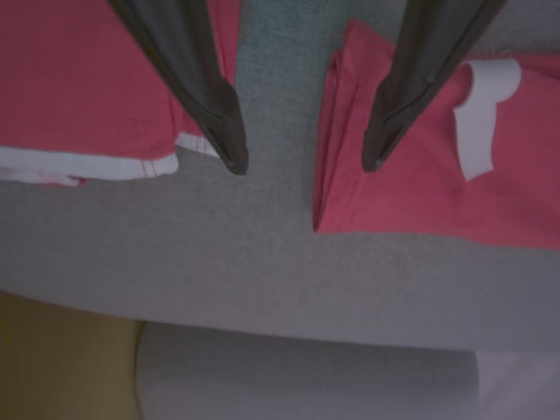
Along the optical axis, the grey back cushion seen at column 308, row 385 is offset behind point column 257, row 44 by 28.7 centimeters.
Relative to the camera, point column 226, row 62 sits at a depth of 14.4 centimeters.
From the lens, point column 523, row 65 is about 12.0 centimeters away.
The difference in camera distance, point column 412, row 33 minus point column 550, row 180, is -8.8 centimeters.
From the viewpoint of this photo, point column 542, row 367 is 98.0 centimeters away.
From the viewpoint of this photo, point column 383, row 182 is 14.8 centimeters away.
